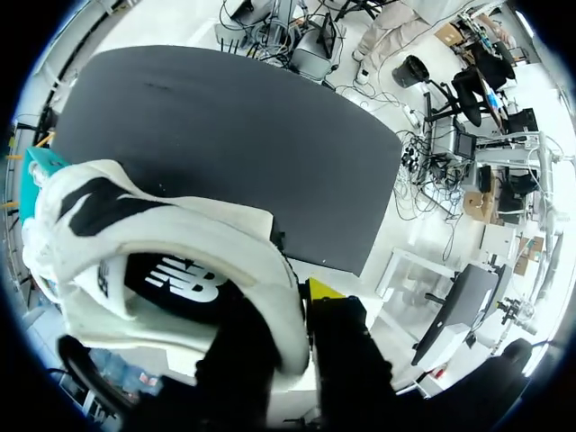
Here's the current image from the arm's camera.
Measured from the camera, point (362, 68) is 112.1 centimeters away.
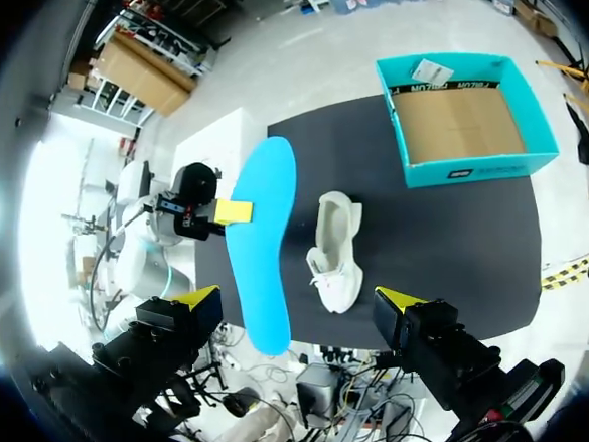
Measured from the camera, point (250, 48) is 207.0 centimeters away.
